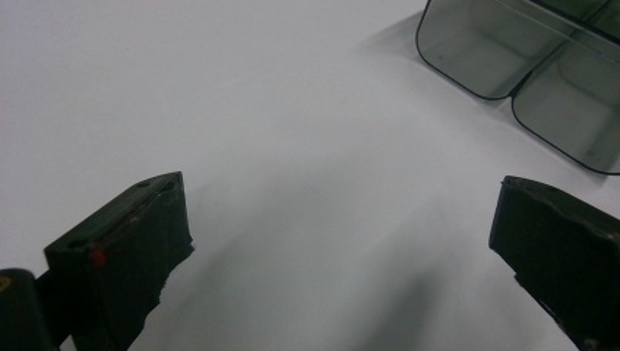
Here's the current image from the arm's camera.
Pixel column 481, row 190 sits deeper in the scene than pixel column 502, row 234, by 5.1 centimetres.
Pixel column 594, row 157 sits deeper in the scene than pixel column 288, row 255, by 3.8 centimetres.
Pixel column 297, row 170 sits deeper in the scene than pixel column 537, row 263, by 5.9 centimetres.
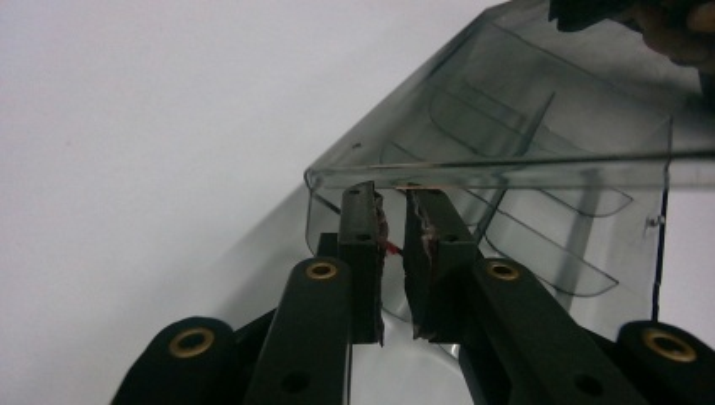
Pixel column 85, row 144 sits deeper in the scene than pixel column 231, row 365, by 11.5 centimetres.
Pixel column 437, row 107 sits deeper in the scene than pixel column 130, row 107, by 4.4 centimetres.
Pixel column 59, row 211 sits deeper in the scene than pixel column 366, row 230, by 7.1 centimetres.
